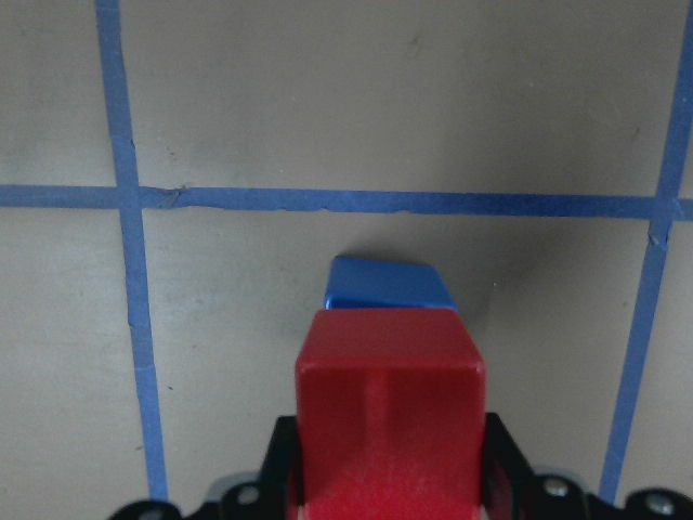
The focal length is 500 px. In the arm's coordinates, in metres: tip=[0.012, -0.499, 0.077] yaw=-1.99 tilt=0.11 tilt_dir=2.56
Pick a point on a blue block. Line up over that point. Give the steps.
Blue block: at (384, 284)
Going straight down, the gripper lands at: (385, 441)
Offset right in the image ~ 0.003 m
Offset up in the image ~ 0.037 m
Image right, in the arm's axes = (cos(yaw), sin(yaw)) = (cos(-1.99), sin(-1.99)) = (-0.407, -0.913)
Image up, in the arm's axes = (-sin(yaw), cos(yaw)) = (0.913, -0.407)
Move = offset right * image right + offset up * image up = 0.003 * (-0.407, -0.913) + 0.037 * (0.913, -0.407) = (0.033, -0.018) m
New position = tip + move = (0.012, -0.499) + (0.033, -0.018) = (0.045, -0.517) m
Length of the move = sqrt(0.033**2 + (-0.018)**2) = 0.038 m
Already lined up (within 0.02 m)? 0.038 >= 0.02, so no
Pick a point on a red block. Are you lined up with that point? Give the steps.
Red block: at (389, 424)
Going straight down, the gripper lands at: (385, 441)
Offset right in the image ~ 0.000 m
Offset up in the image ~ 0.019 m
Image right, in the arm's axes = (cos(yaw), sin(yaw)) = (cos(-1.99), sin(-1.99)) = (-0.407, -0.913)
Image up, in the arm's axes = (-sin(yaw), cos(yaw)) = (0.913, -0.407)
Move = offset right * image right + offset up * image up = 0.000 * (-0.407, -0.913) + 0.019 * (0.913, -0.407) = (0.017, -0.008) m
New position = tip + move = (0.012, -0.499) + (0.017, -0.008) = (0.029, -0.507) m
Length of the move = sqrt(0.017**2 + (-0.008)**2) = 0.019 m
Lined up (within 0.02 m)? 0.019 < 0.02, so yes
